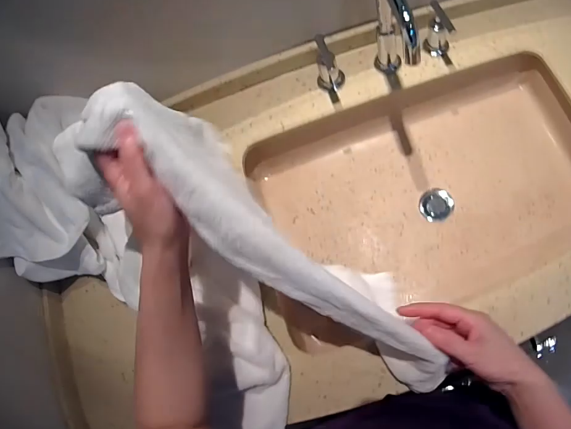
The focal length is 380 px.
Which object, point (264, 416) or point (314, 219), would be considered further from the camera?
point (314, 219)

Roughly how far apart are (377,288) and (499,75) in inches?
19.33

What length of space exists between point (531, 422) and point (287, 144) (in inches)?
23.93

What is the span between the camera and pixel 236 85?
0.649 metres

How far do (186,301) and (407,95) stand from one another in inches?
22.03

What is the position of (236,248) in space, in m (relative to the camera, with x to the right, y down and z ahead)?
(-0.039, 0.027, 0.300)

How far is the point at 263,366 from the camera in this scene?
0.468 metres

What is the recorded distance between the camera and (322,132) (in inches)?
27.81

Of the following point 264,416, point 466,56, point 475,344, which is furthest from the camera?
point 466,56

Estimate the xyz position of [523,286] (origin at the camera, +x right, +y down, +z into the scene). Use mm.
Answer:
(319, 111, 442)

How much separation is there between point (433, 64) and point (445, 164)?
18.3cm

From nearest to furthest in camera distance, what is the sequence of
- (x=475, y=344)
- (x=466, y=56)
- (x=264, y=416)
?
(x=475, y=344), (x=264, y=416), (x=466, y=56)

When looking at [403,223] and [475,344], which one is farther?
[403,223]

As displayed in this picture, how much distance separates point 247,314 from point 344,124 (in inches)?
15.73

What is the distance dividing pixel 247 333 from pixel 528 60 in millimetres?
710

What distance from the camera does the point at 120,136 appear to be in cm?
26.7

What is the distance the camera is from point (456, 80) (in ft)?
2.144

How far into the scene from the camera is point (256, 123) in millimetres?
634

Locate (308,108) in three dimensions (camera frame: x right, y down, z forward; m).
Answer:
(0.037, -0.175, 0.616)

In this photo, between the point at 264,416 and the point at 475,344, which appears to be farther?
the point at 264,416

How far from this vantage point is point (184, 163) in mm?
275

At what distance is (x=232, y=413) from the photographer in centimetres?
47.0

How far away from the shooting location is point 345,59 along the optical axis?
0.617 meters
